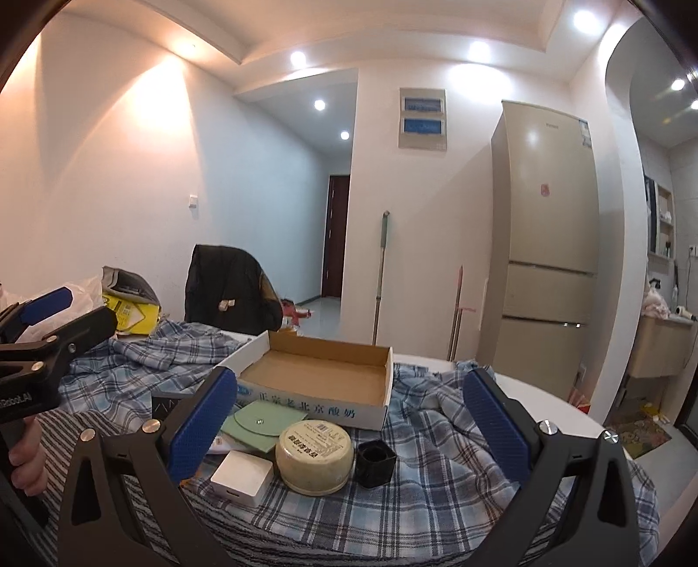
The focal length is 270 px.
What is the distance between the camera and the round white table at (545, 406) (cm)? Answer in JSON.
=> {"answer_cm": 33}
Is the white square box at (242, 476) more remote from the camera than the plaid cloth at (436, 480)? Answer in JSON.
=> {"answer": false}
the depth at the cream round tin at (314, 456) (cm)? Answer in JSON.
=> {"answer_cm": 20}
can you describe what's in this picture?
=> a robot gripper is held over a cloth-covered table with an open cardboard box and a few small items on it, in a white-walled room with a tall fridge.
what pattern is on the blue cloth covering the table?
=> plaid
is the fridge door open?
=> no, the fridge is closed.
